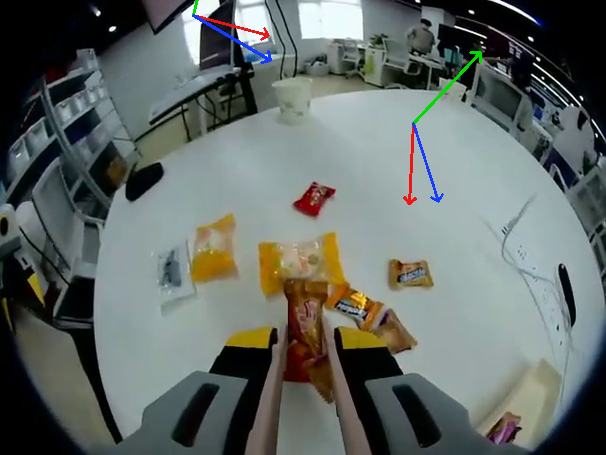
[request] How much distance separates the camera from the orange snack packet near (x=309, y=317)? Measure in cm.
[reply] 12.4
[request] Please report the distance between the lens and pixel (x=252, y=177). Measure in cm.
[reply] 25.9
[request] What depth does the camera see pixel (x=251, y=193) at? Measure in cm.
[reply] 24.2
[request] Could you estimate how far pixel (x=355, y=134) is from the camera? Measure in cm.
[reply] 30.4
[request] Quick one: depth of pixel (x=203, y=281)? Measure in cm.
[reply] 18.0
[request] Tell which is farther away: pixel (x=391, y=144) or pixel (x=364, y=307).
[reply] pixel (x=391, y=144)
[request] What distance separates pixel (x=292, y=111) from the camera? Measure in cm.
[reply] 31.5
